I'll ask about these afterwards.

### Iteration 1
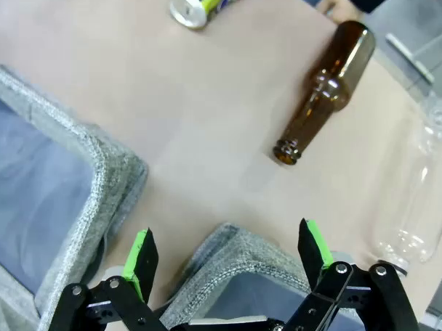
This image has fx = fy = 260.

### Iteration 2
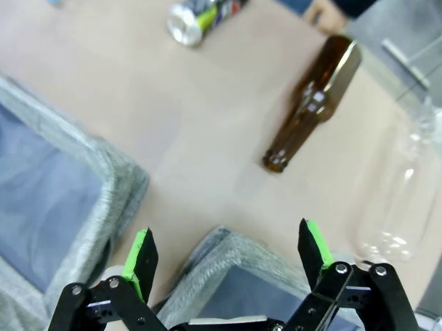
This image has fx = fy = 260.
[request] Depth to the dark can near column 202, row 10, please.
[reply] 9.9 inches.
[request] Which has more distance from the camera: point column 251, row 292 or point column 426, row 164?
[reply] Point column 426, row 164.
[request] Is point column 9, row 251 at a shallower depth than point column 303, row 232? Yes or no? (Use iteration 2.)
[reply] No.
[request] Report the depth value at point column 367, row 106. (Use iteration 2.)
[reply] 12.7 inches.
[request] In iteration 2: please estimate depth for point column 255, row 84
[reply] 11.9 inches.
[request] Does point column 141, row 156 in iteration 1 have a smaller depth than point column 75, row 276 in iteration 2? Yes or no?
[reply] No.
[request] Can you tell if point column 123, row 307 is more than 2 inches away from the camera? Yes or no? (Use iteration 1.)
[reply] Yes.
